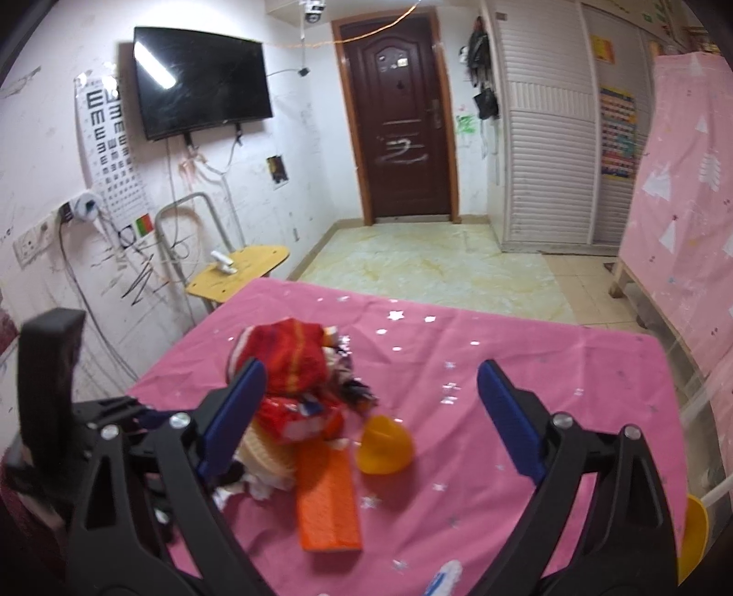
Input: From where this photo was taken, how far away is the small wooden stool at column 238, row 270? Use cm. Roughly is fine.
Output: 98 centimeters
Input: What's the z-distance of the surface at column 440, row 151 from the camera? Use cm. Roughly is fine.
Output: 222 centimeters
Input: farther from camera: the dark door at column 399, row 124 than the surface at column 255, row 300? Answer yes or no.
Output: yes
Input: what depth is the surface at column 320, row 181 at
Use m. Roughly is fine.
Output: 2.36 meters
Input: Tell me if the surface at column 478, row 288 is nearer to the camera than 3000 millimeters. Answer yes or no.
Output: yes
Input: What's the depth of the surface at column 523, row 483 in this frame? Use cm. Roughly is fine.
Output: 14 centimeters
